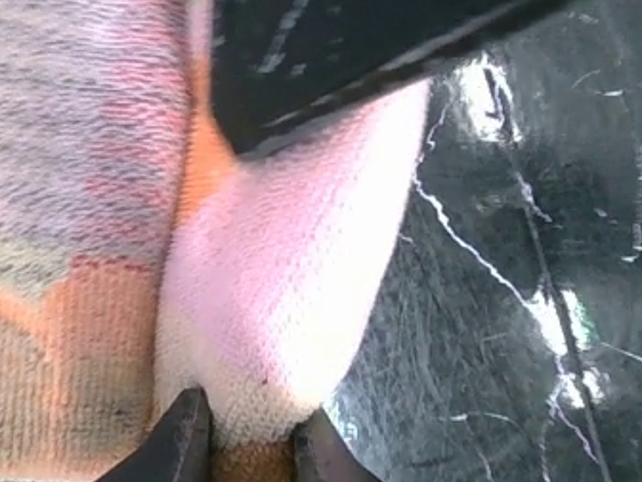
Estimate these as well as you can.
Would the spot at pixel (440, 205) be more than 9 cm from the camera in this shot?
Yes

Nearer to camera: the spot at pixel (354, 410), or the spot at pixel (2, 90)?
The spot at pixel (2, 90)

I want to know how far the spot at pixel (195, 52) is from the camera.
14.4 cm

